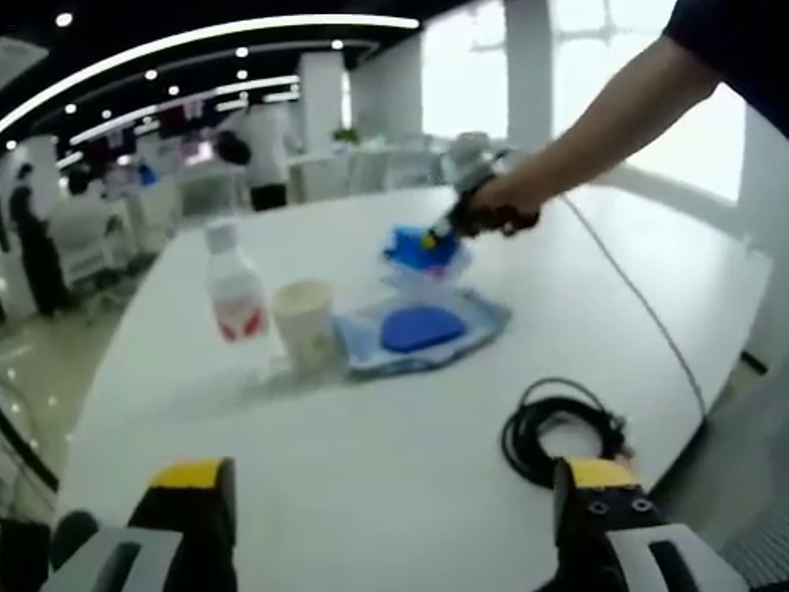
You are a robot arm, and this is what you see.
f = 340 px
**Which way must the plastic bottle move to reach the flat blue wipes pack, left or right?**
right

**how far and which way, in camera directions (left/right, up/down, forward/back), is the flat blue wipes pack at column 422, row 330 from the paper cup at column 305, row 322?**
12.3 cm to the right; 1.0 cm down; 7.7 cm forward

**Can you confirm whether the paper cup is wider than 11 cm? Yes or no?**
no

